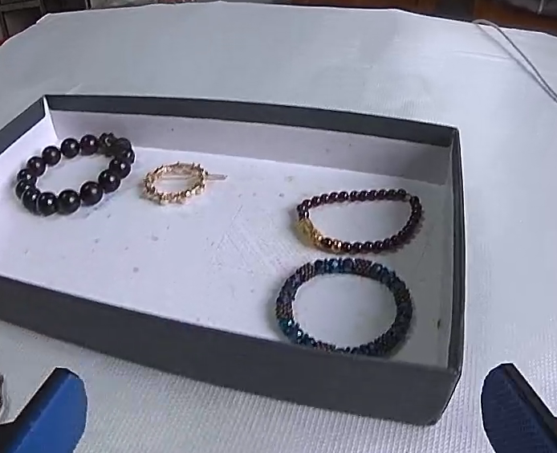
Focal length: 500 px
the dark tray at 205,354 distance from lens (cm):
18
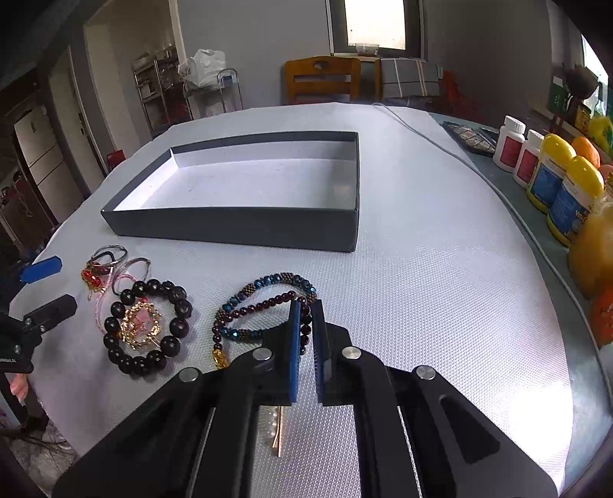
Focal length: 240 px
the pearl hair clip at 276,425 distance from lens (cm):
10
